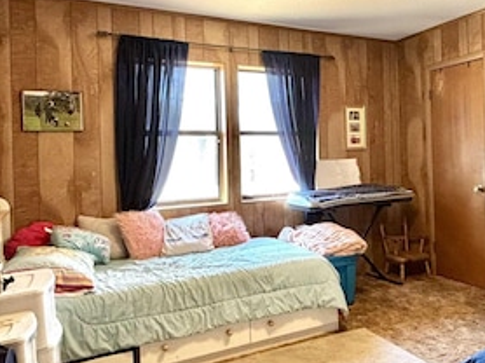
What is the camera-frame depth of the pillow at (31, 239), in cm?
326.2
